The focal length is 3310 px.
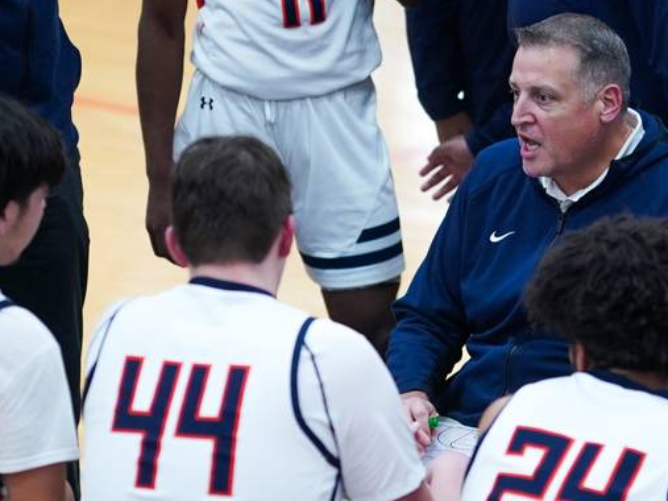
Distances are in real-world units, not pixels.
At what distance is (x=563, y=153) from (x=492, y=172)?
0.44 meters

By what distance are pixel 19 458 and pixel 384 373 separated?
686 millimetres

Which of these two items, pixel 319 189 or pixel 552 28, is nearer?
pixel 552 28

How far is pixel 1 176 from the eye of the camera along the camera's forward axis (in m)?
5.70

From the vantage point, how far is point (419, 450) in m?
6.86

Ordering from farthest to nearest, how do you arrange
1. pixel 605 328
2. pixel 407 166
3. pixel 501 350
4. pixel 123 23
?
pixel 123 23 → pixel 407 166 → pixel 501 350 → pixel 605 328

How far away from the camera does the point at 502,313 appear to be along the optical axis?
7166mm

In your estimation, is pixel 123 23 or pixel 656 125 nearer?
pixel 656 125

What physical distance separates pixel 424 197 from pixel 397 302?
616 cm

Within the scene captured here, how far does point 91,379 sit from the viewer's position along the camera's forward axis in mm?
5402

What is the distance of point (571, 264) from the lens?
17.4 ft

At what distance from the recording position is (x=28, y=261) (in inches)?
317

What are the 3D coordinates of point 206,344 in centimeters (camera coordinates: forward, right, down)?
(515, -20, 15)

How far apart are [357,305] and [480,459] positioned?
3994 millimetres

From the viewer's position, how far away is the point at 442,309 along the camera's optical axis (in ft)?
24.5

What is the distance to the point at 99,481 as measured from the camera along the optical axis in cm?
526

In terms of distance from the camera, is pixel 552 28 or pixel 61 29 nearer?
pixel 552 28

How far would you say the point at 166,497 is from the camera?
5119 mm

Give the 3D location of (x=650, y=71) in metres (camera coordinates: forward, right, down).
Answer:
(8.02, 0.76, -0.43)

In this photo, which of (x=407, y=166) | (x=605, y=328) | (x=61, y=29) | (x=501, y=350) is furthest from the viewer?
(x=407, y=166)

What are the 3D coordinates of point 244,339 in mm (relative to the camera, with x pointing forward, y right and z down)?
(5115, -138, 137)

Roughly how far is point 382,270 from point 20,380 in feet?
12.4

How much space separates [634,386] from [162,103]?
167 inches
